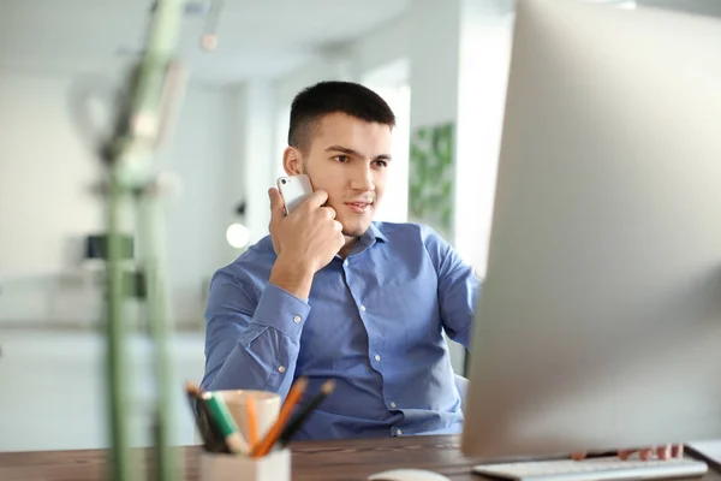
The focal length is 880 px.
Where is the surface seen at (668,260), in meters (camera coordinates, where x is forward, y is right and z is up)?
(0.78, 0.27, -0.02)

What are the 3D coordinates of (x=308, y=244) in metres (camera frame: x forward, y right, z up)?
(1.46, -0.09, -0.01)

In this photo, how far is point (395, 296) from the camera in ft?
5.32

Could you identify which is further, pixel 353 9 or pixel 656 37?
pixel 353 9

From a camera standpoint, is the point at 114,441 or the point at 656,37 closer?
the point at 114,441

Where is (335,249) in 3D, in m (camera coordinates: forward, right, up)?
(1.50, -0.04, -0.02)

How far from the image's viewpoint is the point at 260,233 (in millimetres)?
9648

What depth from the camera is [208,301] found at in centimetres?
163

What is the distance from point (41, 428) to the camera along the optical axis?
4438 mm

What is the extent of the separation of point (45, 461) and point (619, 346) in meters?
0.72

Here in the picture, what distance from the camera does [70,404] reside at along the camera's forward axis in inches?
207

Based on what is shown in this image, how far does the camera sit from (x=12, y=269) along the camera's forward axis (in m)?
9.41

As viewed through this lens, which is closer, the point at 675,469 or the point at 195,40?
the point at 675,469

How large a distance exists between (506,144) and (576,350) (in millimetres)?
196

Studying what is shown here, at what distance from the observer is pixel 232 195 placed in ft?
33.3

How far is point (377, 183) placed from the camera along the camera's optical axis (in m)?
1.61

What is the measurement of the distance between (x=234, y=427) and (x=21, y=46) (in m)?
8.21

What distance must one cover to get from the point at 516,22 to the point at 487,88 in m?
4.50

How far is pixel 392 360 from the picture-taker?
1.57 meters

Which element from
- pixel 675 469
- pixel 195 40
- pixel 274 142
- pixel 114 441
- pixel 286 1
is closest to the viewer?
pixel 114 441

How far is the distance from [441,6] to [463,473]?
4585mm

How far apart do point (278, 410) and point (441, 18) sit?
4605 millimetres

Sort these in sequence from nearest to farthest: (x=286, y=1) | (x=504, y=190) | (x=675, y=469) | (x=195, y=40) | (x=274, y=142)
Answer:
1. (x=504, y=190)
2. (x=675, y=469)
3. (x=286, y=1)
4. (x=195, y=40)
5. (x=274, y=142)
